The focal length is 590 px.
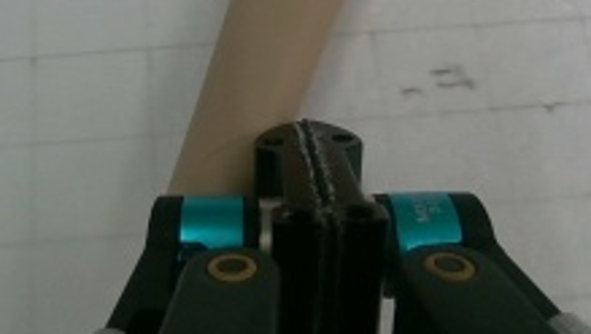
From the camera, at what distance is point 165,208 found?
0.075 metres

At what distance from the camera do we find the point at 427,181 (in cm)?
12.1

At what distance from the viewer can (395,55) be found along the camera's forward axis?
127 millimetres

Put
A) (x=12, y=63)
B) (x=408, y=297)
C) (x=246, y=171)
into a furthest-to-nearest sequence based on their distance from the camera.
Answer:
(x=12, y=63), (x=246, y=171), (x=408, y=297)

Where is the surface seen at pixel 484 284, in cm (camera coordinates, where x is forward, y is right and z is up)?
(6.4, 2.0, -1.2)

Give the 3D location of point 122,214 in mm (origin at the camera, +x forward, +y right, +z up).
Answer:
(112, -34, -9)

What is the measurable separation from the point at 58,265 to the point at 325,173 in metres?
0.060

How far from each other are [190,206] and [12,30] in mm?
73

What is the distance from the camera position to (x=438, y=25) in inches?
5.12

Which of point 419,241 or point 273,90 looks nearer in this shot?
point 419,241

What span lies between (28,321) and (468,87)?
0.100 metres

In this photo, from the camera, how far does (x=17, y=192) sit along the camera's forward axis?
0.111 metres

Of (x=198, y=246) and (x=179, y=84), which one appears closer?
(x=198, y=246)

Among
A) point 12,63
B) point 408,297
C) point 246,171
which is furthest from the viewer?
point 12,63

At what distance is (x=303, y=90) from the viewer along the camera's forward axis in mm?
104

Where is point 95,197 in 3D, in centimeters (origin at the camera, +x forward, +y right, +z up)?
(11.3, -3.9, -0.6)

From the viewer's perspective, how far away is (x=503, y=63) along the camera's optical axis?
12.9cm

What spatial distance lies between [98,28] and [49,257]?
0.161ft

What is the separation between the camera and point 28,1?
12.1 centimetres

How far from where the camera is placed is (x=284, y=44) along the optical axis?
0.099 m

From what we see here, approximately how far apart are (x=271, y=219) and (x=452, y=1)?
80 mm

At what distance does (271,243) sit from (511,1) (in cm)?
9.1
